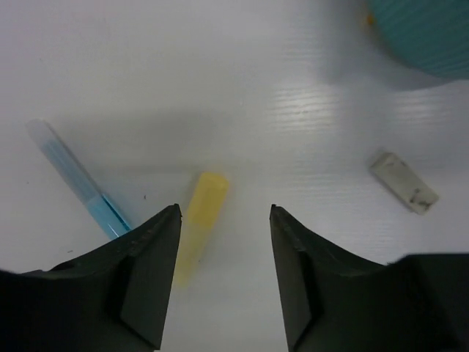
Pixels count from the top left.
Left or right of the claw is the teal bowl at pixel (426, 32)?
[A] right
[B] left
A
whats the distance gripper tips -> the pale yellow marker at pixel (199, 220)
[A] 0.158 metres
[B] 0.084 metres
B
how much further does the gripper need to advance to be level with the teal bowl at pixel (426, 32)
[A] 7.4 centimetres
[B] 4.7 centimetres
A
